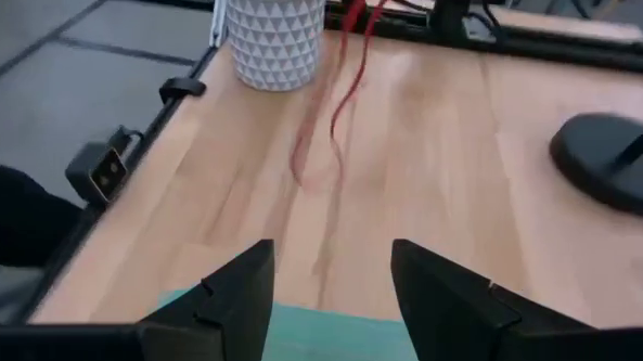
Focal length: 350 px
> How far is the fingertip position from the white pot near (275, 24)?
15.0 inches
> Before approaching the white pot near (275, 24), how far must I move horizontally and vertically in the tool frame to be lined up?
left: 1.5 inches and up: 3.8 inches
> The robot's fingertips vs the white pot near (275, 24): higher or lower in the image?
lower
